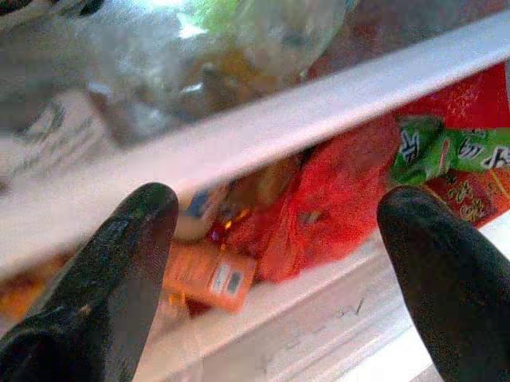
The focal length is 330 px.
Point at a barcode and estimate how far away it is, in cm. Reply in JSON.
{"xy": [234, 282], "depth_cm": 29.2}
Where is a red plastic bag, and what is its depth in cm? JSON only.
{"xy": [323, 218], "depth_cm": 29.4}
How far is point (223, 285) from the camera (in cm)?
28.8
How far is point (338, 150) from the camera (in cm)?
28.0
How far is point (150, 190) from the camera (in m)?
0.094
